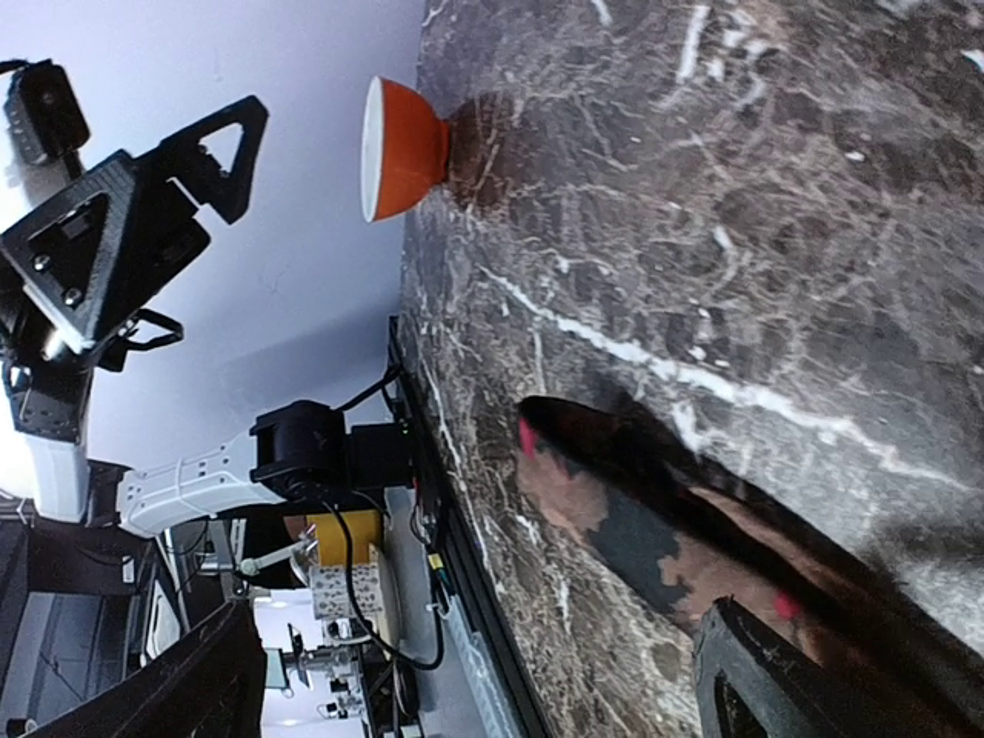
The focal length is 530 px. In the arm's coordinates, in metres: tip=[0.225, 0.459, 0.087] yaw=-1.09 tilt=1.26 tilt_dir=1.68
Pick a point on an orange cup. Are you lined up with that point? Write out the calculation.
Orange cup: at (405, 137)
Spot straight below the gripper: (721, 572)
Offset right in the picture ≈ -0.267 m
Offset up in the picture ≈ 0.191 m
Picture right, in the arm's axes = (cos(yaw), sin(yaw)) = (cos(-1.09), sin(-1.09)) = (0.462, -0.887)
Picture up, in the arm's axes = (-sin(yaw), cos(yaw)) = (0.887, 0.462)
Move = offset right * picture right + offset up * picture up = -0.267 * (0.462, -0.887) + 0.191 * (0.887, 0.462) = (0.046, 0.325) m
Goal = tip + move = (0.225, 0.459) + (0.046, 0.325) = (0.271, 0.784) m
Distance to move = sqrt(0.046^2 + 0.325^2) = 0.328 m
Lined up (within 0.02 m)? 0.328 >= 0.02, so no
